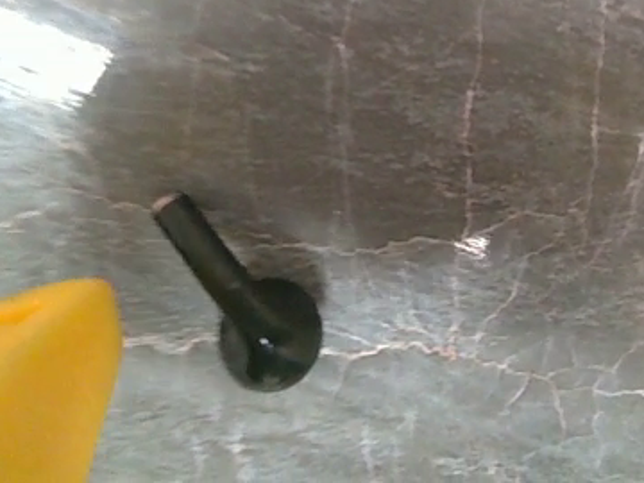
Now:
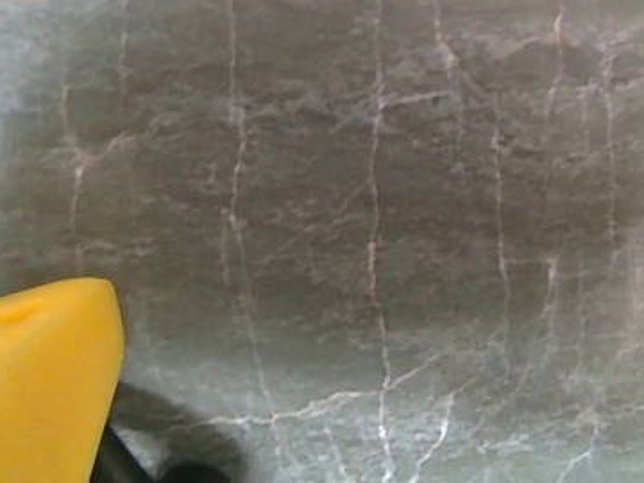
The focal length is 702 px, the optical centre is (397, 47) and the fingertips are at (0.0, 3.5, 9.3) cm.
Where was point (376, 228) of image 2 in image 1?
[477, 76]
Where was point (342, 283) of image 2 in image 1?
[436, 127]
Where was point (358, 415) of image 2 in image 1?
[434, 263]
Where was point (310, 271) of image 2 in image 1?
[407, 110]
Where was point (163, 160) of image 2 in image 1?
out of view
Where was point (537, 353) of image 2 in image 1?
[616, 228]
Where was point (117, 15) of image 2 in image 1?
out of view
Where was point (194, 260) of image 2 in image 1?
[300, 83]
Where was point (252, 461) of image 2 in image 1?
[329, 291]
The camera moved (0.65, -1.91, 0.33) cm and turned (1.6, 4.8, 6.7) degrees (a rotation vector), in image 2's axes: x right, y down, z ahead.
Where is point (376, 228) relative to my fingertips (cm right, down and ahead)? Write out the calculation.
Match in image 1: (477, 76)
Lens distortion: small
Without the rotation = (477, 76) rotated by (-1.6, -4.8, -6.7) degrees = (422, 89)
Disparity in y = 89 − 228 = -139 px
Pixels from centre = 89 − 47 = 42 px
Depth = (focal length × move down − pixels from centre × move ahead) ÷ disparity = (702 × (-1.91) − 42 × 0.33) ÷ (-139) = (-1340.82 − 13.86) ÷ (-139) = -1354.68 ÷ (-139) = 9.7 cm
Right of the camera = (x − centre x) × depth ÷ focal length = (376 − 397) × 9.7 ÷ 702 = -0.3 cm
Down from the camera = (y − centre y) × depth ÷ focal length = (228 − 47) × 9.7 ÷ 702 = 2.5 cm
From the fingertips = (right, down, depth) − fingertips = (-0.3, 2.5, 9.7) − (0.0, 3.5, 9.3) = (-0.3, -1.0, 0.4) cm
Would closing now pinch that exact spot? maybe
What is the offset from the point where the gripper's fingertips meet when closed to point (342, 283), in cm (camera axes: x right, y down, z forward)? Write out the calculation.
Match in image 1: (436, 127)
Lens distortion: small
Without the rotation = (436, 127) rotated by (-1.6, -4.8, -6.7) degrees = (388, 145)
Disparity in y = 145 − 283 = -138 px
Pixels from centre = 145 − 47 = 98 px
Depth = (focal length × move down − pixels from centre × move ahead) ÷ disparity = (702 × (-1.91) − 98 × 0.33) ÷ (-138) = (-1340.82 − 32.34) ÷ (-138) = -1373.16 ÷ (-138) = 10.0 cm
Right of the camera = (x − centre x) × depth ÷ focal length = (342 − 397) × 10.0 ÷ 702 = -0.8 cm
Down from the camera = (y − centre y) × depth ÷ focal length = (283 − 47) × 10.0 ÷ 702 = 3.4 cm
From the fingertips = (right, down, depth) − fingertips = (-0.8, 3.4, 10.0) − (0.0, 3.5, 9.3) = (-0.8, -0.1, 0.7) cm
Would closing now pinch that exact spot? maybe
